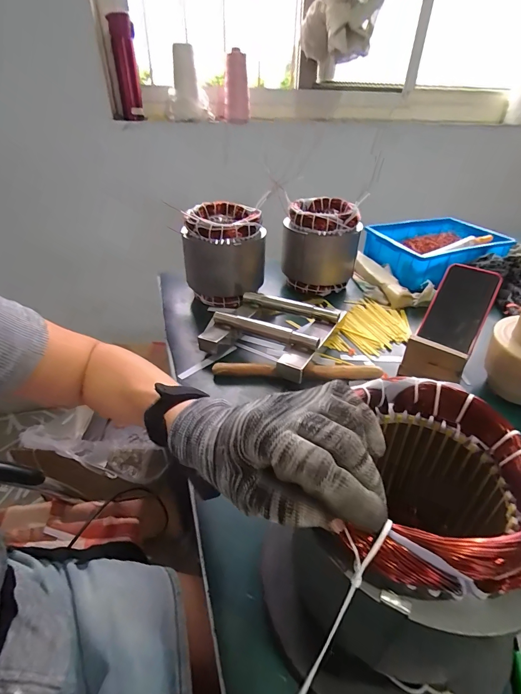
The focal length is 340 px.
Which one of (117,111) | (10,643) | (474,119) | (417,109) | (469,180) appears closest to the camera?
(10,643)

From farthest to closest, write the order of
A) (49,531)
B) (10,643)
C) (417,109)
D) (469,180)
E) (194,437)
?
(469,180) → (417,109) → (49,531) → (10,643) → (194,437)

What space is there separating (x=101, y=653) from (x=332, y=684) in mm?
270

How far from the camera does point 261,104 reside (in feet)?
3.48

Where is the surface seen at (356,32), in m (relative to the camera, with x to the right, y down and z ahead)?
(0.241, -0.791, 0.859)

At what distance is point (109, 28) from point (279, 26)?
0.63 metres

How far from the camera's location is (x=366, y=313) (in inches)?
25.91

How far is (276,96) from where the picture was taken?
1045 millimetres

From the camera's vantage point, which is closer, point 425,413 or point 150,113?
point 425,413

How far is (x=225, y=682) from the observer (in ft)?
0.84

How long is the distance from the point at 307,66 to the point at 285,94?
94 millimetres

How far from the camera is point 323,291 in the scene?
70.4 centimetres

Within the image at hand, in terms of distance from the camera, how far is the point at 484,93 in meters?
1.24

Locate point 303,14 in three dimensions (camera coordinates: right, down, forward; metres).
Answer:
(0.114, -0.880, 0.905)

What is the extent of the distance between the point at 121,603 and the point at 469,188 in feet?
6.38

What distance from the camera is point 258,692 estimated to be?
0.814 ft

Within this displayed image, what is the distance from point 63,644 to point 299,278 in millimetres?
628

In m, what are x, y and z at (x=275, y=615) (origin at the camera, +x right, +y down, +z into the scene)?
(0.012, 0.215, 0.273)

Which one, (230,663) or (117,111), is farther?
(117,111)

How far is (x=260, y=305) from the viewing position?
2.003 ft

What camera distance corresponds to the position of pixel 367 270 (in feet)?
2.49

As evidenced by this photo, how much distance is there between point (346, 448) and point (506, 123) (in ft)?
5.44

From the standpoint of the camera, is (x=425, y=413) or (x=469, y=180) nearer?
(x=425, y=413)
